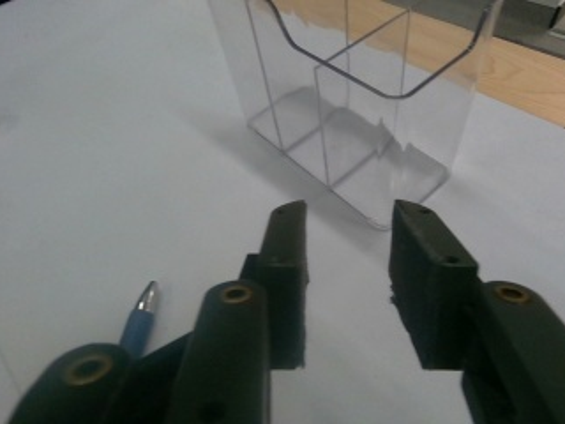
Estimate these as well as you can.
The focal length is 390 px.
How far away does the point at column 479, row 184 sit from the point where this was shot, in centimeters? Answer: 20.6 centimetres
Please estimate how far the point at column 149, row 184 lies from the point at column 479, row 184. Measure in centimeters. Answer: 19.6 centimetres
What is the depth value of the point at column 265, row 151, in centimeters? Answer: 24.6 centimetres
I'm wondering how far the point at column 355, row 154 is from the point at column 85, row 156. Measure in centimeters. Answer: 19.4 centimetres
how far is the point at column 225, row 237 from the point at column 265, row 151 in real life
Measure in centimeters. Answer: 6.6 centimetres
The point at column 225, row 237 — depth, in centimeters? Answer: 21.3 centimetres
